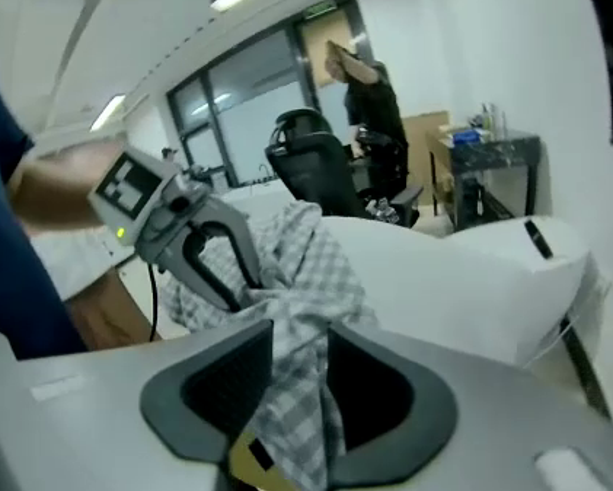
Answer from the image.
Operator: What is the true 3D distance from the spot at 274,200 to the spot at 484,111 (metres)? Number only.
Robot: 2.23
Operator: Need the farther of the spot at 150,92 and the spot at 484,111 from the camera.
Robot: spot at 150,92
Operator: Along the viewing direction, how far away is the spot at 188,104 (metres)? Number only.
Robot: 3.05
